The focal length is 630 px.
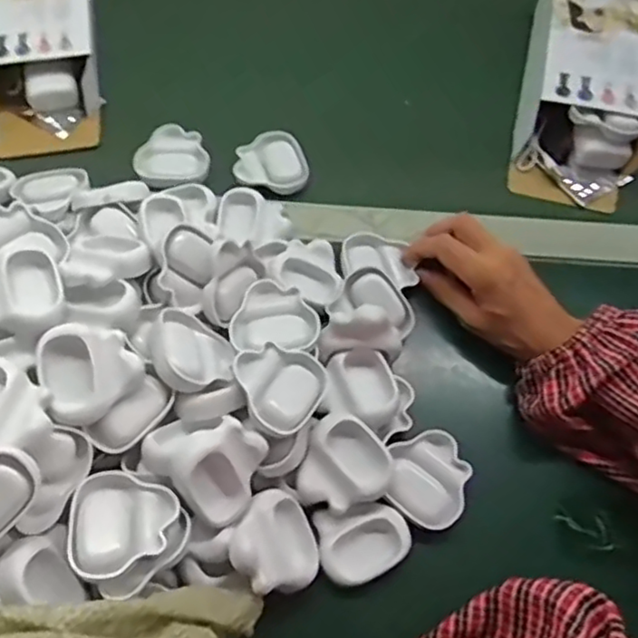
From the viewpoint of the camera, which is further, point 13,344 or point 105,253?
point 105,253

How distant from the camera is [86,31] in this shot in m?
0.577

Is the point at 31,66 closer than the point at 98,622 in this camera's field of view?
No

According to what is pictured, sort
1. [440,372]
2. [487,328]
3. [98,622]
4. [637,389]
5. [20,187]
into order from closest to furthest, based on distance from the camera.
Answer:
1. [98,622]
2. [637,389]
3. [487,328]
4. [20,187]
5. [440,372]

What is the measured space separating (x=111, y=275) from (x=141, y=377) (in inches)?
2.94

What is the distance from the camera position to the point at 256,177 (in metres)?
0.564

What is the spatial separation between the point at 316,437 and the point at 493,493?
35.3cm

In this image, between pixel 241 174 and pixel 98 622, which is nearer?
pixel 98 622

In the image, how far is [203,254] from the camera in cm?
46.1

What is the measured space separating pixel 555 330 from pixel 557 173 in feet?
0.594

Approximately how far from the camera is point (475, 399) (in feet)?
2.203

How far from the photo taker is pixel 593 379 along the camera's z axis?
0.424m

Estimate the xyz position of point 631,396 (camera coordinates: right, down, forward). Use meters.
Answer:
(0.204, 0.050, 0.428)

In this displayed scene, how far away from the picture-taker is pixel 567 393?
1.430ft

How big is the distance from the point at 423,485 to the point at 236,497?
131mm

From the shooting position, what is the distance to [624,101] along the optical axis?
55.0cm

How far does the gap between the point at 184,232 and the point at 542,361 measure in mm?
271

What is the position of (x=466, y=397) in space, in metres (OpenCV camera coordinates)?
(0.154, 0.082, 0.678)

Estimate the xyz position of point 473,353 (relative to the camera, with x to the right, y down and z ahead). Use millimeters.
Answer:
(120, 27, 503)

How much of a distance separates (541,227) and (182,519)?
1.183 feet

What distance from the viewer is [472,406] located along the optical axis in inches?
26.70

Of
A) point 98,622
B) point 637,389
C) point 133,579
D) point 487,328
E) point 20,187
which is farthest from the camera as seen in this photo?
point 20,187

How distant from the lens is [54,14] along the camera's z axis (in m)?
0.576
